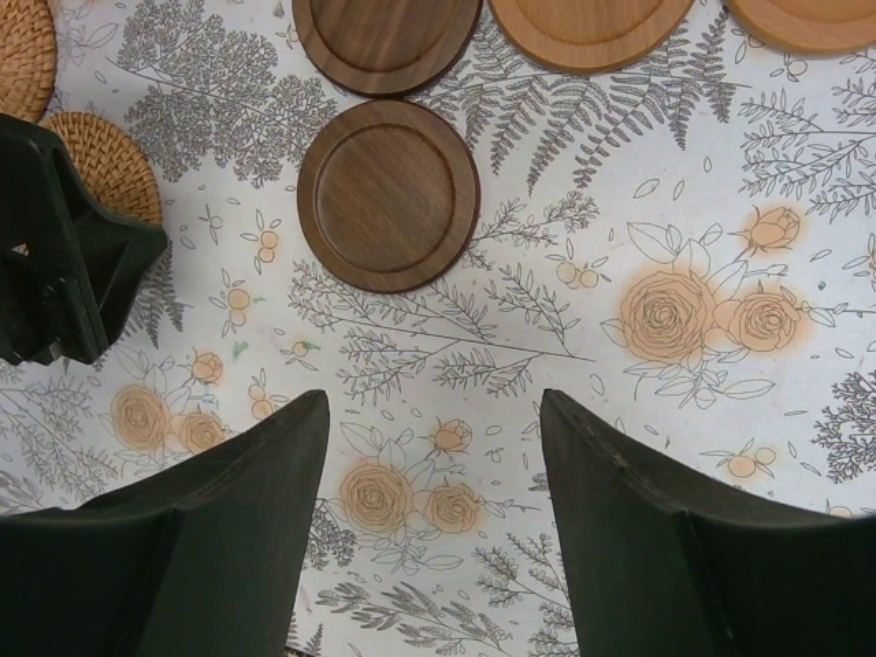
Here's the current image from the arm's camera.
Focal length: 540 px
(1) What would you say the width of the dark brown coaster at (x=388, y=181) is?
Solution: 8.8 centimetres
(2) how far is it the dark brown coaster at (x=388, y=181) to the woven coaster at (x=29, y=51)
Solution: 21.2 centimetres
